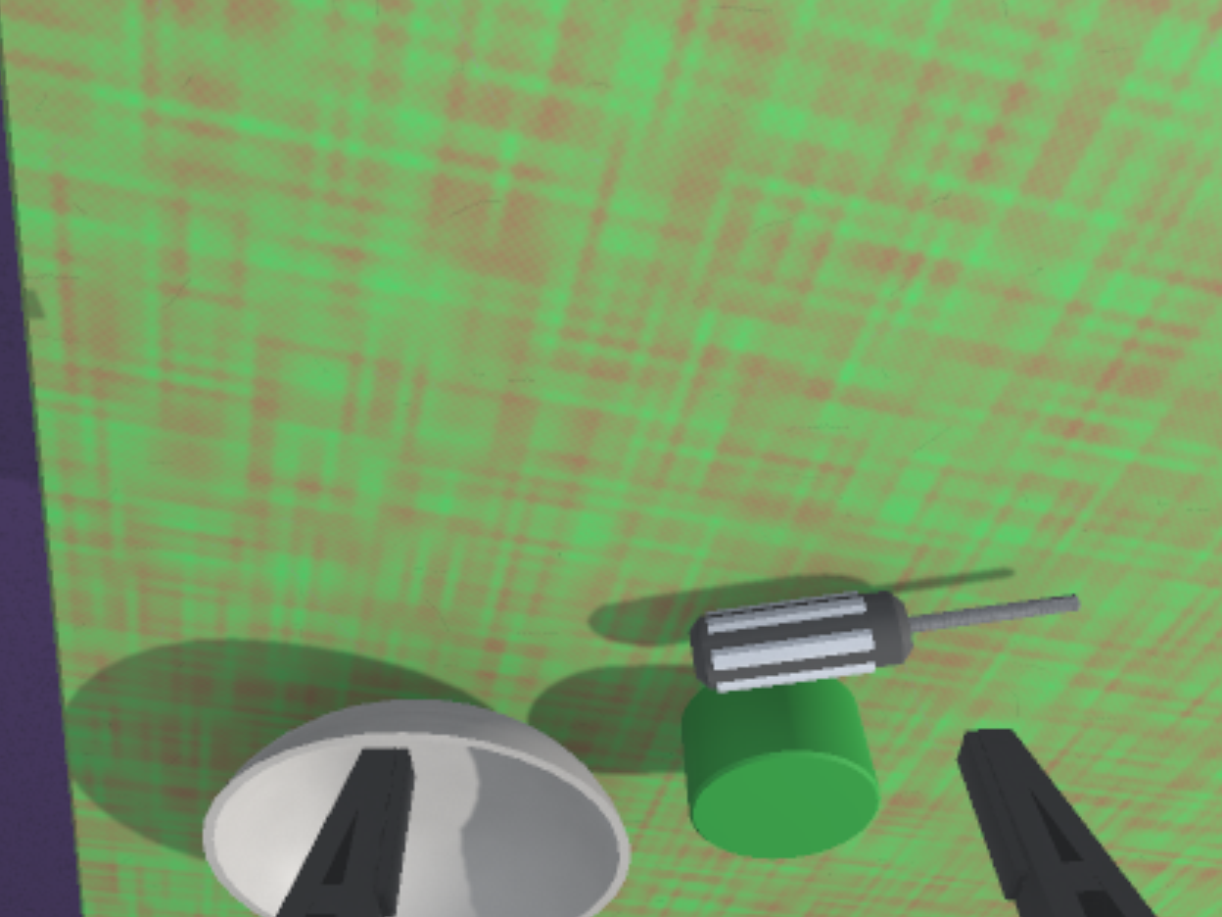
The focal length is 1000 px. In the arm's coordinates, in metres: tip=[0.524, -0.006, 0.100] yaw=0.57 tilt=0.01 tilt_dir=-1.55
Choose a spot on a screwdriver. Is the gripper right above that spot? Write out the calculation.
Screwdriver: at (826, 636)
Where the gripper would land: (644, 335)
Gap right in the image ~ 0.044 m
Gap up in the image ~ -0.080 m
Image right, in the arm's axes = (cos(yaw), sin(yaw)) = (cos(0.57), sin(0.57)) = (0.842, 0.540)
Image up, in the arm's axes = (-sin(yaw), cos(yaw)) = (-0.540, 0.842)
Move = gap right * image right + gap up * image up = 0.044 * (0.842, 0.540) + (-0.080) * (-0.540, 0.842) = (0.080, -0.044) m
New position = tip + move = (0.524, -0.006) + (0.080, -0.044) = (0.604, -0.050) m
Length of the move = sqrt(0.080**2 + (-0.044)**2) = 0.091 m
Lined up (within 0.02 m)? 0.091 >= 0.02, so no
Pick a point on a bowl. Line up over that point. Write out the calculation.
Bowl: at (465, 821)
Where the gripper would land: (644, 335)
Gap right in the image ~ -0.057 m
Gap up in the image ~ -0.177 m
Image right, in the arm's axes = (cos(yaw), sin(yaw)) = (cos(0.57), sin(0.57)) = (0.842, 0.540)
Image up, in the arm's axes = (-sin(yaw), cos(yaw)) = (-0.540, 0.842)
Move = gap right * image right + gap up * image up = -0.057 * (0.842, 0.540) + (-0.177) * (-0.540, 0.842) = (0.048, -0.180) m
New position = tip + move = (0.524, -0.006) + (0.048, -0.180) = (0.572, -0.186) m
Length of the move = sqrt(0.048**2 + (-0.180)**2) = 0.186 m
Lined up before moving (within 0.02 m)? 0.186 >= 0.02, so no
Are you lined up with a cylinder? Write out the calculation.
Cylinder: at (776, 768)
Where the gripper would land: (644, 335)
Gap right in the image ~ 0.033 m
Gap up in the image ~ -0.116 m
Image right, in the arm's axes = (cos(yaw), sin(yaw)) = (cos(0.57), sin(0.57)) = (0.842, 0.540)
Image up, in the arm's axes = (-sin(yaw), cos(yaw)) = (-0.540, 0.842)
Move = gap right * image right + gap up * image up = 0.033 * (0.842, 0.540) + (-0.116) * (-0.540, 0.842) = (0.090, -0.080) m
New position = tip + move = (0.524, -0.006) + (0.090, -0.080) = (0.614, -0.086) m
Length of the move = sqrt(0.090**2 + (-0.080)**2) = 0.120 m
Lined up (within 0.02 m)? 0.120 >= 0.02, so no
